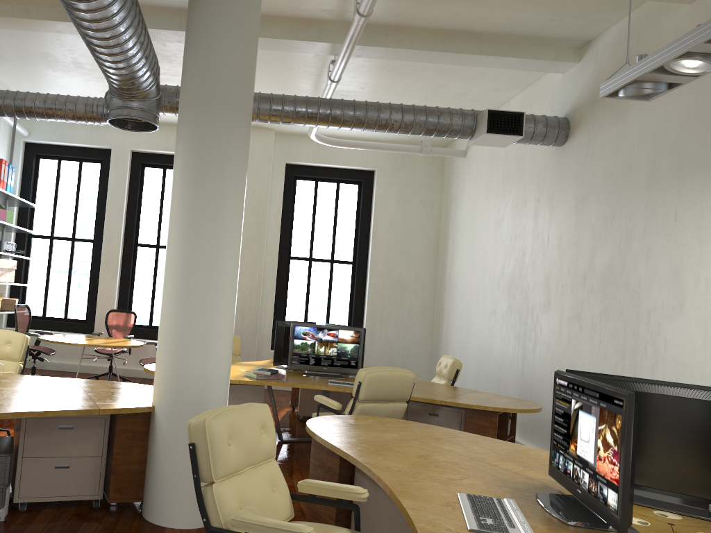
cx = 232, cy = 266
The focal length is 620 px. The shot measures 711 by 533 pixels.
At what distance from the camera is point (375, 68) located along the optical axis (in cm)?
751

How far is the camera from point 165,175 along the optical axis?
11087mm

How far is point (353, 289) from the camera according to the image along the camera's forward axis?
36.0 feet

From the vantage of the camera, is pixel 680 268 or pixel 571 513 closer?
pixel 571 513

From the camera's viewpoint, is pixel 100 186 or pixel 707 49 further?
pixel 100 186

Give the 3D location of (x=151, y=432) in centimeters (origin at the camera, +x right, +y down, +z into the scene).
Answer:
(-55, 112, 413)

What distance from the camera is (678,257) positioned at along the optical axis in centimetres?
480

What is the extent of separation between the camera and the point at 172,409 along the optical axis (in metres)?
4.01

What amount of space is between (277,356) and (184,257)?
10.4ft

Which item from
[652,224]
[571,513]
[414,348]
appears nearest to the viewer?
[571,513]

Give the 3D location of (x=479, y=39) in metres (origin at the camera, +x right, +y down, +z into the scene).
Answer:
(2.60, -2.40, 6.49)

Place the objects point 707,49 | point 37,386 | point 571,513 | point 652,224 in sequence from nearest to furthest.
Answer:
point 571,513 < point 707,49 < point 37,386 < point 652,224

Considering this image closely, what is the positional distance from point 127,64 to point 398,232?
22.4 ft

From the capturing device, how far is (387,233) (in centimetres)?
1069

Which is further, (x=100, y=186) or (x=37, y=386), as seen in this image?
(x=100, y=186)

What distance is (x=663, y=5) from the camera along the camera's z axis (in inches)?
206

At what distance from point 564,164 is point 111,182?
705 centimetres

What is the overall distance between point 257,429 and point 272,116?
455cm

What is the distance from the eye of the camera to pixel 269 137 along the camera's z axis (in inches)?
415

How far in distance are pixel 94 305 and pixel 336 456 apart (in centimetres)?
778

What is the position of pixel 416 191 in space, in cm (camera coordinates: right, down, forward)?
(321, -130, 1072)

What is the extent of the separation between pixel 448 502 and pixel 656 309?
11.8 ft

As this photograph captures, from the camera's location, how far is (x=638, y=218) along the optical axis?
5325 millimetres
